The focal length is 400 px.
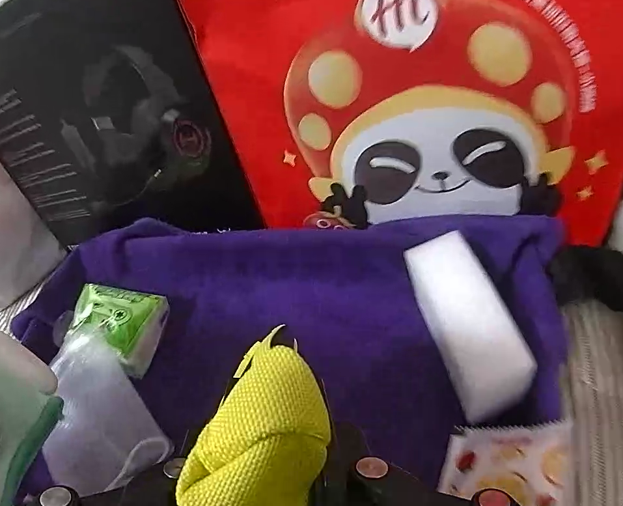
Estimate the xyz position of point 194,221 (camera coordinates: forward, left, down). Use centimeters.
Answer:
(27.8, 8.3, -2.3)

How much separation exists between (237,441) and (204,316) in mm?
190

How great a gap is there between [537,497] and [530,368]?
2.08 inches

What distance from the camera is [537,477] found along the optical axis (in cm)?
12.4

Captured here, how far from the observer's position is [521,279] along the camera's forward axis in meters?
0.194

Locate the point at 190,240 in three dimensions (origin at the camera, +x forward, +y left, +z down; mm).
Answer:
(260, 81, -9)

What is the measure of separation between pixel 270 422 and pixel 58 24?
23.3 cm

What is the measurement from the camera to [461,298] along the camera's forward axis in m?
0.167

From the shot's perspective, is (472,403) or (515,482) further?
(472,403)

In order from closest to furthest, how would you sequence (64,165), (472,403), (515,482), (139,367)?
1. (515,482)
2. (472,403)
3. (139,367)
4. (64,165)

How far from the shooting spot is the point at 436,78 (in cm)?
16.7

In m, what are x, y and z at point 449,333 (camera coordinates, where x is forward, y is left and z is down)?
(0.160, -0.059, 0.033)

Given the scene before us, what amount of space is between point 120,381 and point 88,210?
15.1 centimetres

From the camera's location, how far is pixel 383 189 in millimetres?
216

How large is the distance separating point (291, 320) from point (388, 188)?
9.6 centimetres

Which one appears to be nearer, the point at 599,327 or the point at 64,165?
the point at 599,327

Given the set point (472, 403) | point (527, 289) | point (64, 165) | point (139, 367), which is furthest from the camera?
point (64, 165)

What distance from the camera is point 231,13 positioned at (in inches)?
6.53

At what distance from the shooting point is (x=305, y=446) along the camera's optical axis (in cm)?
7.7

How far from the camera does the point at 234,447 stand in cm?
7.2

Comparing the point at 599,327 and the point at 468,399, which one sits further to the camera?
the point at 599,327

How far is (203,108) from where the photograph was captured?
0.689 feet

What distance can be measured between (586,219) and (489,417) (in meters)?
0.130
